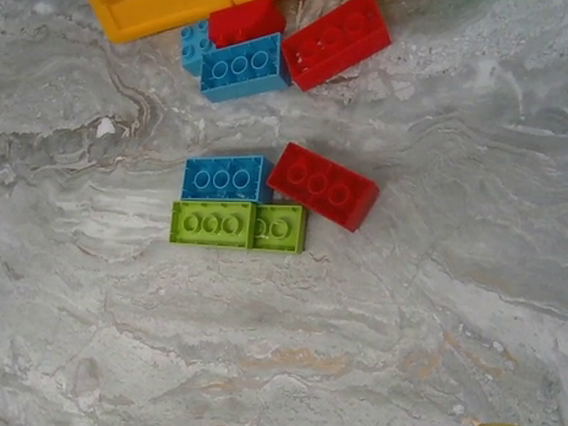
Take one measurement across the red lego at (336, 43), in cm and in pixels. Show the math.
Actual span ≈ 3.7 cm
Endpoints: (322, 17), (349, 66)
Span in the image = √((349 − 322)² + (66 − 17)²) = 56 px
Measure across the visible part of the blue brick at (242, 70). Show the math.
Actual span ≈ 3.7 cm
Endpoints: (237, 45), (247, 95)
Span in the image = √((247 − 237)² + (95 − 45)²) = 51 px
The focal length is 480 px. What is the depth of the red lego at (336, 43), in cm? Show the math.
Depth = focal length × actual span / span in the image = 480 × 3.7 / 56 = 31.7 cm
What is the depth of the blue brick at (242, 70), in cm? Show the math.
Depth = focal length × actual span / span in the image = 480 × 3.7 / 51 = 34.8 cm
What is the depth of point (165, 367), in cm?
36.6
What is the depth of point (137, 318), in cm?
38.5
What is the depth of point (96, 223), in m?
0.420
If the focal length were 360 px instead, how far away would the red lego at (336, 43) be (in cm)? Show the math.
Depth = focal length × actual span / span in the image = 360 × 3.7 / 56 = 23.8 cm
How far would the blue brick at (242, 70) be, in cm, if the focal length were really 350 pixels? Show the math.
Depth = focal length × actual span / span in the image = 350 × 3.7 / 51 = 25.4 cm
